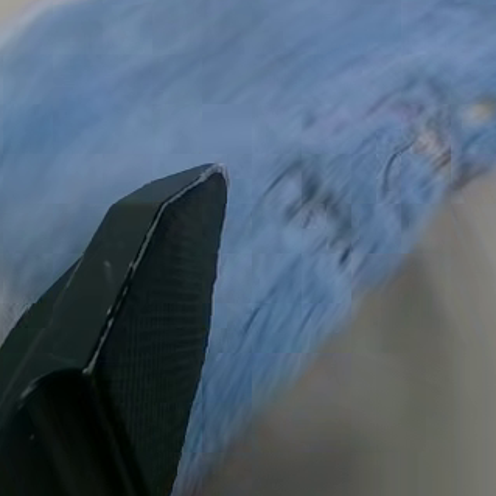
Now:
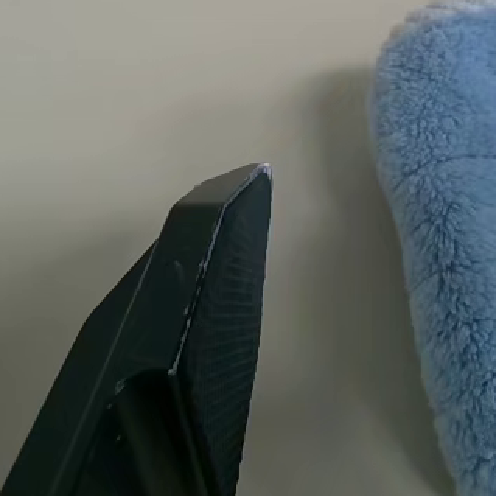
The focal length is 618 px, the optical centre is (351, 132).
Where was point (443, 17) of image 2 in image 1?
moved
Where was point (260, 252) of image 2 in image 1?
on the gripper
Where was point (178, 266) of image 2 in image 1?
on the gripper
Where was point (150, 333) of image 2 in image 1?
on the gripper
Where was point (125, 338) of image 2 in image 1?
on the gripper
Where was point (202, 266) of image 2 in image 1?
on the gripper
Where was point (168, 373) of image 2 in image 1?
on the gripper
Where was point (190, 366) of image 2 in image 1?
on the gripper
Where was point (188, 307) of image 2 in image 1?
on the gripper
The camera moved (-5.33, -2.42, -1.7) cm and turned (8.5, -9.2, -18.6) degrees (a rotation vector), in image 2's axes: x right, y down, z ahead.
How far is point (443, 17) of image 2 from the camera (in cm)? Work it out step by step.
Match in image 1: it moved, so can't triangulate
Depth ≈ 15.8 cm
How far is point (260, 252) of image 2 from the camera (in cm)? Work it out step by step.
Match in image 1: it moves with the camera, so can't triangulate
Depth ≈ 9.5 cm
